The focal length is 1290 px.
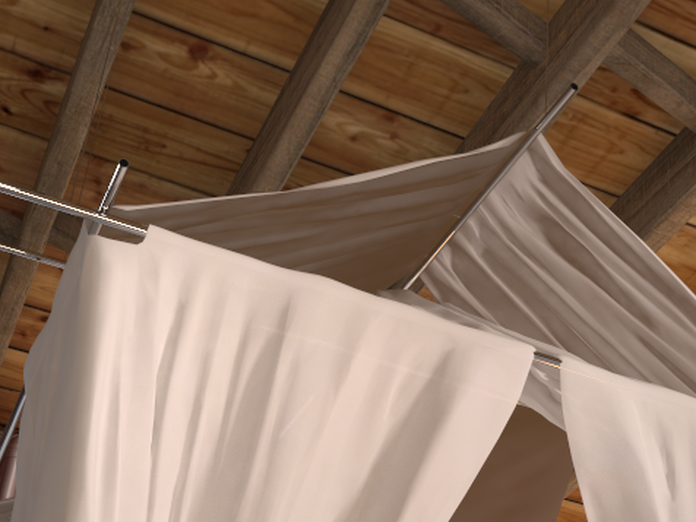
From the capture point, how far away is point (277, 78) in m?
4.03

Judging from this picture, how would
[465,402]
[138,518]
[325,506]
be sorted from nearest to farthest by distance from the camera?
[138,518] → [325,506] → [465,402]

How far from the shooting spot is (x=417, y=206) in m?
2.91

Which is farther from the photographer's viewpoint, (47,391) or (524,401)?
(524,401)

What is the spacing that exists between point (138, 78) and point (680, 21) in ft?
5.34

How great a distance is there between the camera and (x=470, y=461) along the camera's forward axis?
2360 millimetres

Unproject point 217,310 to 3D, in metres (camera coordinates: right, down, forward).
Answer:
(-0.23, 0.09, 2.29)

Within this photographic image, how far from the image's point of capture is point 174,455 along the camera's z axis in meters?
2.15

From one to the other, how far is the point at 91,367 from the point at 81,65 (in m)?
1.78

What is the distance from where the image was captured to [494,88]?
3985 mm

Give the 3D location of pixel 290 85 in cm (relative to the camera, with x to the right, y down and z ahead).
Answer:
(-17, -51, 395)

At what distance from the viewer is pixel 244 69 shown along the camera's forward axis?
4015 millimetres

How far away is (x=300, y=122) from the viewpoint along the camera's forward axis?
12.4ft

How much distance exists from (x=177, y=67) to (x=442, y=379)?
6.39 ft

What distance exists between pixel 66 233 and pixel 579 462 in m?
2.57

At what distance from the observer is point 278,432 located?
2.18 m

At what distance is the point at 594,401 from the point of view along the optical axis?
2510 millimetres

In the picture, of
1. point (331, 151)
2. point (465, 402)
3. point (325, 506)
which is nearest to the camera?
point (325, 506)

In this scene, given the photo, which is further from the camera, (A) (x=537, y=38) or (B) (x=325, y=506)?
(A) (x=537, y=38)

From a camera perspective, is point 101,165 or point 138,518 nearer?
point 138,518

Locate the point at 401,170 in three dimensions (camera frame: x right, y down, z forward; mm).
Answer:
(109, -180, 2650)

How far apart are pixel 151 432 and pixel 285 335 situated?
0.30 metres

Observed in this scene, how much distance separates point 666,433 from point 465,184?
756mm
